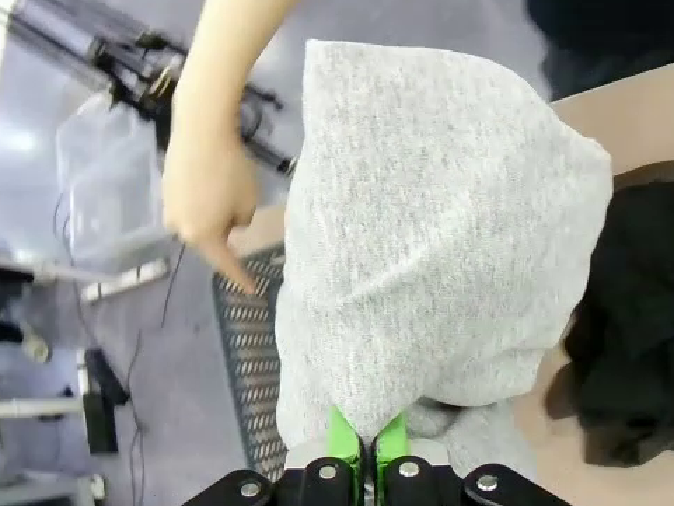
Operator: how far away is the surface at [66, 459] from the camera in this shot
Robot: 2.08 metres from the camera.
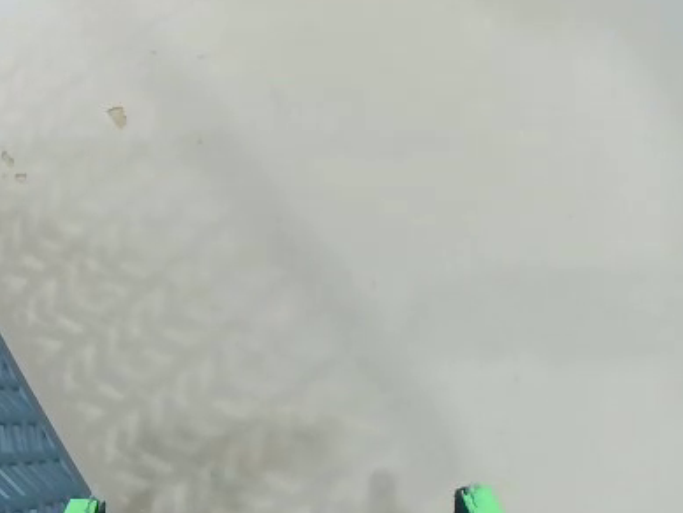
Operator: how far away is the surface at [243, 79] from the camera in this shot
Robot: 0.28 metres from the camera.
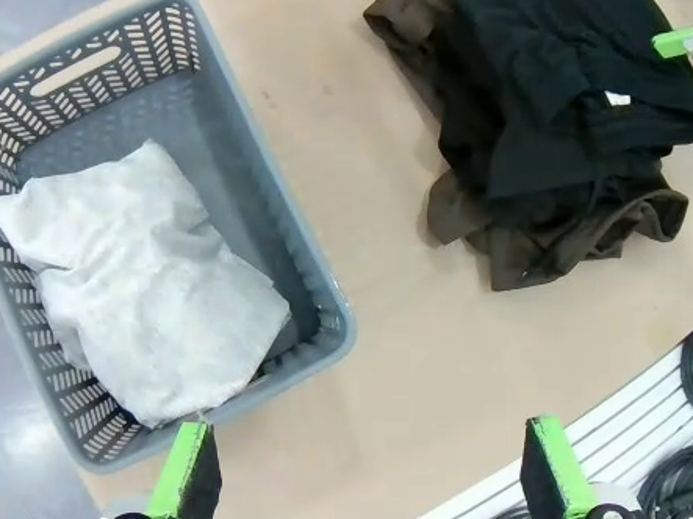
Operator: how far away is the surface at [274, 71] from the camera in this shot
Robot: 0.52 metres from the camera.
